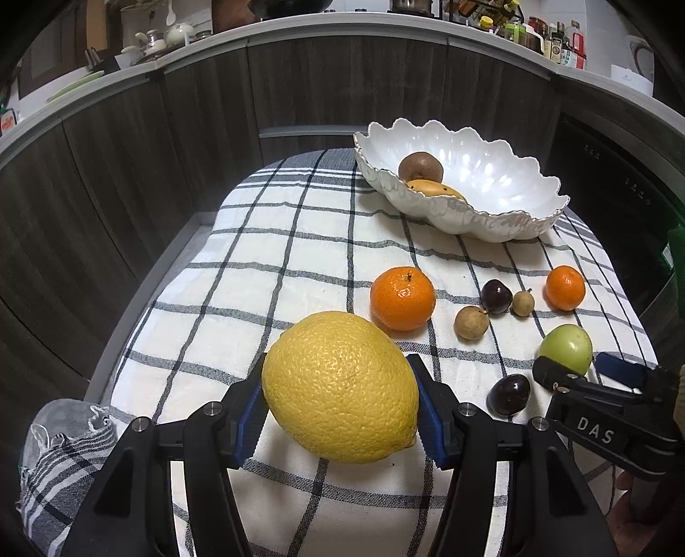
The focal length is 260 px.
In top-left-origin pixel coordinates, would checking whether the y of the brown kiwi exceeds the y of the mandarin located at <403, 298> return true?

no

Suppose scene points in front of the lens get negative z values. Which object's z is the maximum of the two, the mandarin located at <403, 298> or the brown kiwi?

the mandarin

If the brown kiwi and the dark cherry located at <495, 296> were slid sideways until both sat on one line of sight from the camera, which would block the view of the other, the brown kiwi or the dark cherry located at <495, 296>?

the dark cherry

